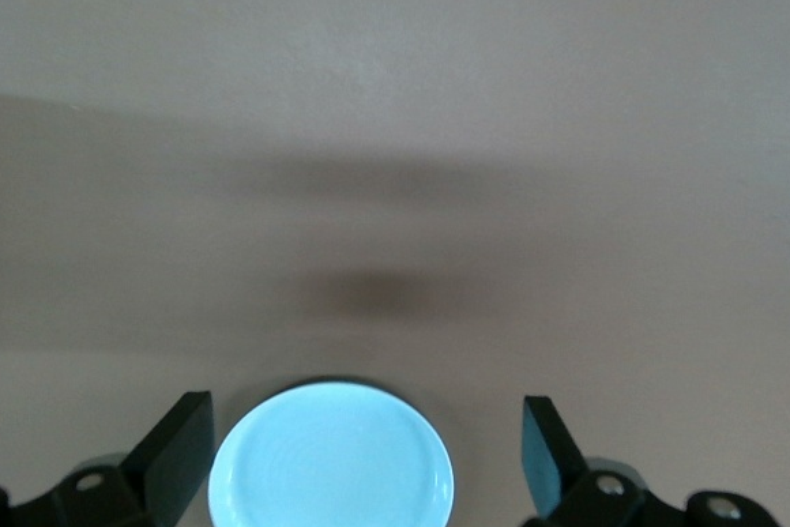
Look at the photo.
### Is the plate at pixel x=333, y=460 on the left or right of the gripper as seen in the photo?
Left

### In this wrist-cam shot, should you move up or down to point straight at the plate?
Down

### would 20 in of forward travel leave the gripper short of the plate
Nope

